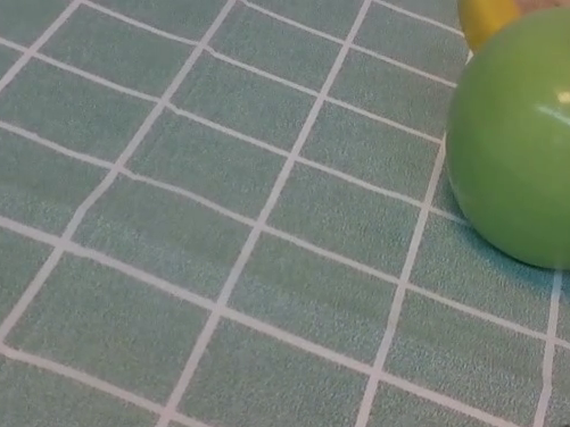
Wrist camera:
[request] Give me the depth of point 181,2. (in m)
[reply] 0.390 m
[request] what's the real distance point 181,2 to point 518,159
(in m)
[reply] 0.153 m
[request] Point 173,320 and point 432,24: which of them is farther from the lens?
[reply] point 432,24
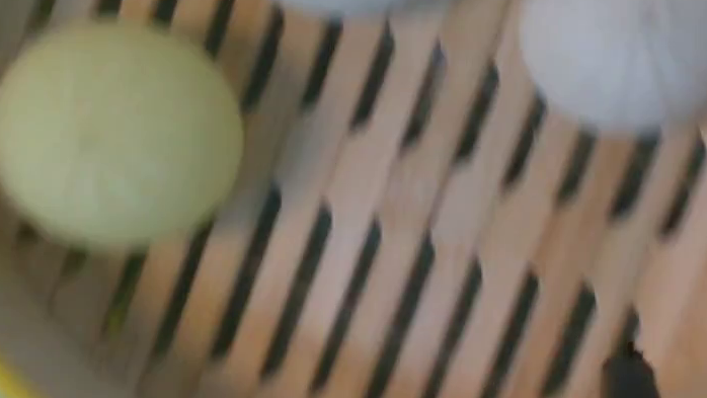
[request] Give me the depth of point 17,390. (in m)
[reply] 0.215 m
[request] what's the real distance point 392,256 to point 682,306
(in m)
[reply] 0.075 m
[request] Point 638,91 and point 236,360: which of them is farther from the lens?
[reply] point 236,360
